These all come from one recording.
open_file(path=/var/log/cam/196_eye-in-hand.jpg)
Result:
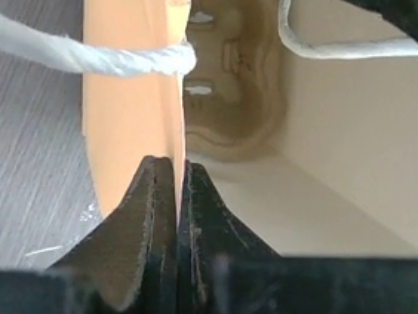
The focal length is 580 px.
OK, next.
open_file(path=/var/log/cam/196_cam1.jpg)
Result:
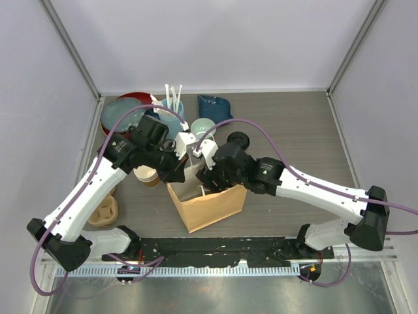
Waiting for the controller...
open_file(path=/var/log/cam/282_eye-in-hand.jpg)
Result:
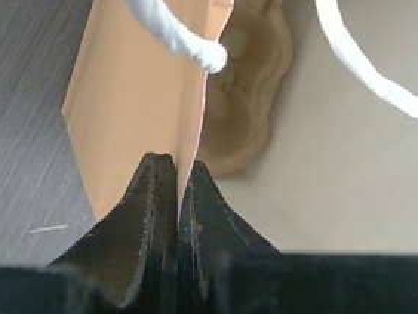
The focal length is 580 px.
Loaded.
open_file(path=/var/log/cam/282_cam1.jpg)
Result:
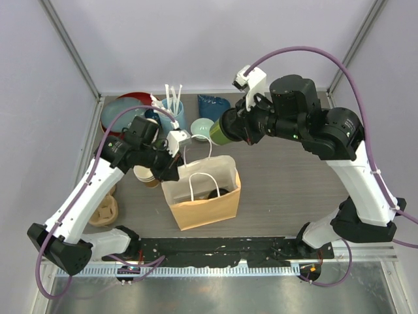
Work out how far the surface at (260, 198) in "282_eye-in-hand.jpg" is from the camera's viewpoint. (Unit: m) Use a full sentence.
Relative to the camera, the surface at (260, 198) in "282_eye-in-hand.jpg" sits at a depth of 0.323 metres.
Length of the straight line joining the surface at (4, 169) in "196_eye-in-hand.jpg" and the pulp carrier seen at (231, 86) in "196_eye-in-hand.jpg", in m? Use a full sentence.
The 3D distance between the surface at (4, 169) in "196_eye-in-hand.jpg" and the pulp carrier seen at (231, 86) in "196_eye-in-hand.jpg" comes to 0.153 metres.
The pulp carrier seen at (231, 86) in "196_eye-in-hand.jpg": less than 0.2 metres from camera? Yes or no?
no
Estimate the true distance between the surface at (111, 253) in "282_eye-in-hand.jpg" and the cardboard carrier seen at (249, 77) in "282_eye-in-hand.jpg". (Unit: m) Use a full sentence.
The distance from the surface at (111, 253) in "282_eye-in-hand.jpg" to the cardboard carrier seen at (249, 77) in "282_eye-in-hand.jpg" is 0.261 metres.
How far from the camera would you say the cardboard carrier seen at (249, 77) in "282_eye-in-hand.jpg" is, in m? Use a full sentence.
The estimated depth of the cardboard carrier seen at (249, 77) in "282_eye-in-hand.jpg" from the camera is 0.337 metres.
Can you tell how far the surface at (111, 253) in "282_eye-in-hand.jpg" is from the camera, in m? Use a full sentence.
The z-distance from the camera to the surface at (111, 253) in "282_eye-in-hand.jpg" is 0.086 metres.
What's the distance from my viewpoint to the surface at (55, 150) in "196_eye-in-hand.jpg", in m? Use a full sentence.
The depth of the surface at (55, 150) in "196_eye-in-hand.jpg" is 0.374 metres.
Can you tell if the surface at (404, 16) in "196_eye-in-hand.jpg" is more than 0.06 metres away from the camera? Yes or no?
yes
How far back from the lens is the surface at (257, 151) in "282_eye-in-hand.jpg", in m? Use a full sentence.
The surface at (257, 151) in "282_eye-in-hand.jpg" appears at a camera distance of 0.337 metres.
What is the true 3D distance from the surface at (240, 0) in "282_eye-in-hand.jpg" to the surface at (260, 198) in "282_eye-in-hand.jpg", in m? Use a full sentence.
Measured in 3D, the distance from the surface at (240, 0) in "282_eye-in-hand.jpg" to the surface at (260, 198) in "282_eye-in-hand.jpg" is 0.112 metres.
